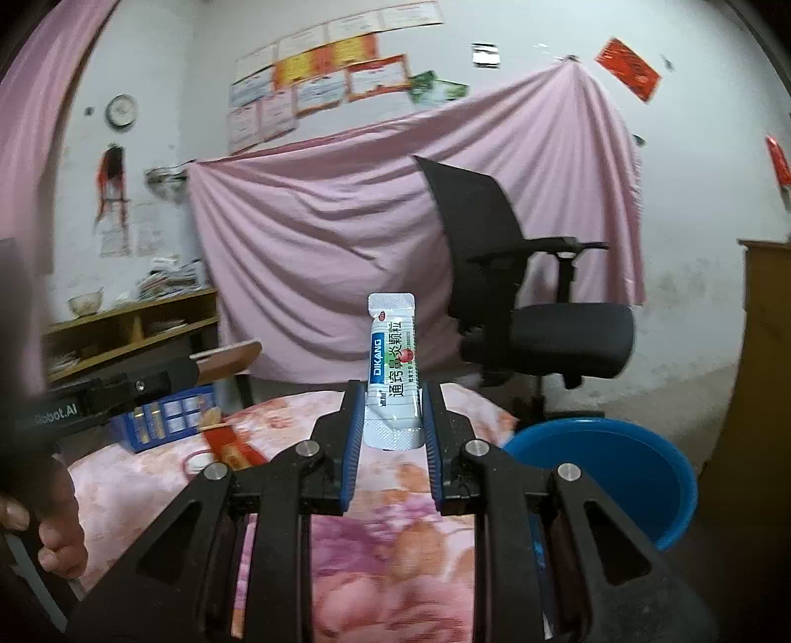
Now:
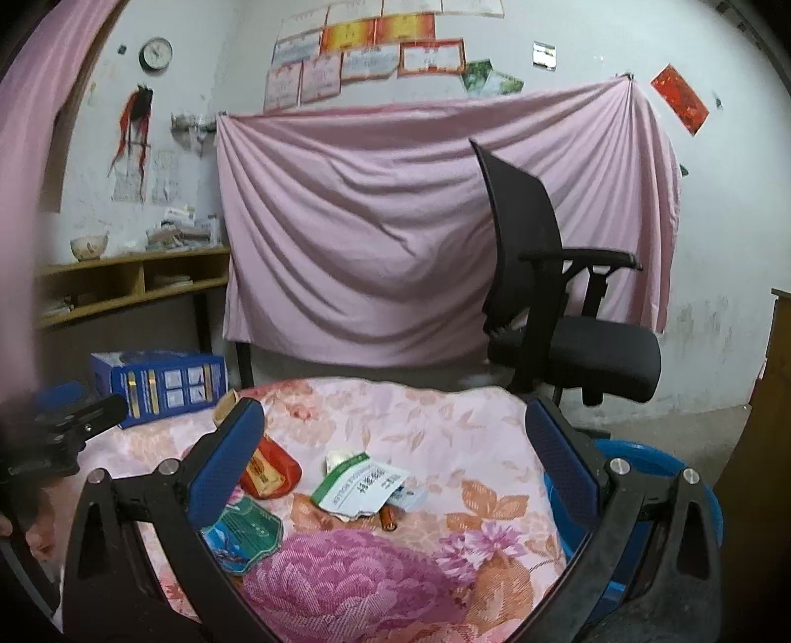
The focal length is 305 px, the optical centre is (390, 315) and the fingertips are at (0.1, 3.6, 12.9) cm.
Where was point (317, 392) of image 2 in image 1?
[291, 405]
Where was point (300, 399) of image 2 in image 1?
[277, 413]
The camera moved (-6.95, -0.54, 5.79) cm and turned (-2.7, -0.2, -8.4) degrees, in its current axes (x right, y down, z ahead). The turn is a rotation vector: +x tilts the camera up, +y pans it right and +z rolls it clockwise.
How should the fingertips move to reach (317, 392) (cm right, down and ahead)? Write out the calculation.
Same point in image 1: (291, 405)
Lens distortion: too large to triangulate
Estimated depth ~ 36.5 cm
Right of the camera ~ -9.1 cm
Down from the camera ~ 9.7 cm
From the fingertips = (right, down, depth) - fingertips = (-9.1, 9.7, 36.5) - (0.1, 3.6, 12.9) = (-9.2, 6.1, 23.6) cm
Would the fingertips close on that exact spot? no
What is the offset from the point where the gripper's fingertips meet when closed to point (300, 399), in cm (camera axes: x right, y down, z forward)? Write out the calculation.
Same point in image 1: (277, 413)
Lens distortion: too large to triangulate
Estimated depth ~ 35.2 cm
Right of the camera ~ -10.9 cm
Down from the camera ~ 10.3 cm
From the fingertips = (right, down, depth) - fingertips = (-10.9, 10.3, 35.2) - (0.1, 3.6, 12.9) = (-11.0, 6.7, 22.3) cm
Would the fingertips close on that exact spot? no
